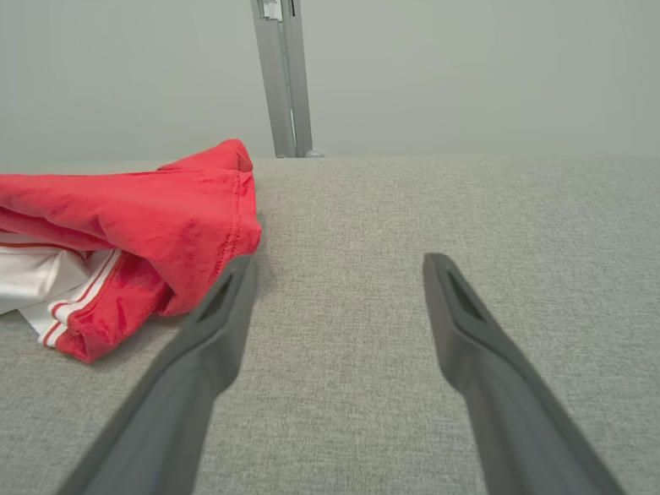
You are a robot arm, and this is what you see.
point column 379, row 201 distance from lens	348mm
estimated depth of point column 151, row 248	218mm
point column 193, row 103 depth	726mm
greater camera distance (point column 19, row 74, point column 193, row 214)	point column 19, row 74
